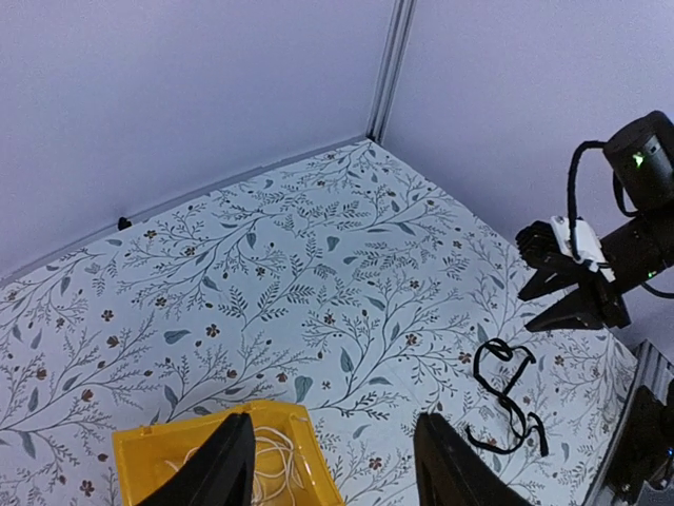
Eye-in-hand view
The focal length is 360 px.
Question: Tell me the distance from the camera to the surface at (187, 411). Answer in a sentence.
Answer: From the viewpoint of this photo, the surface at (187, 411) is 13.0 in away.

Question: How far does the camera sit from the surface at (574, 441)? Answer in a sentence.
Answer: Along the camera's viewing axis, the surface at (574, 441) is 13.7 in out.

Question: Roughly how far is the surface at (134, 166) from the surface at (25, 310) in the actual scene? Answer in a sentence.
Answer: Measured in 3D, the distance from the surface at (134, 166) to the surface at (25, 310) is 10.4 in.

Question: How far off is the surface at (134, 166) from whoever took this picture? Answer in a sentence.
Answer: The depth of the surface at (134, 166) is 18.5 in.

Question: depth from camera for the surface at (345, 211)
Answer in a sentence.
Answer: The distance between the lens and the surface at (345, 211) is 23.0 in.

